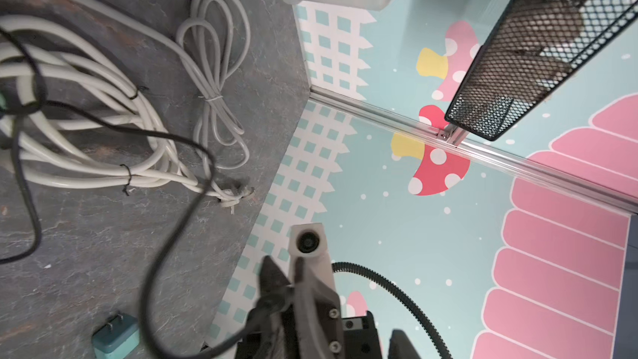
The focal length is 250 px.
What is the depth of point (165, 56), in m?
0.273
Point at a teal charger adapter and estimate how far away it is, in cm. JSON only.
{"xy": [116, 338], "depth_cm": 30.8}
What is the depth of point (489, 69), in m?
0.300
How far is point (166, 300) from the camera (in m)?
0.416
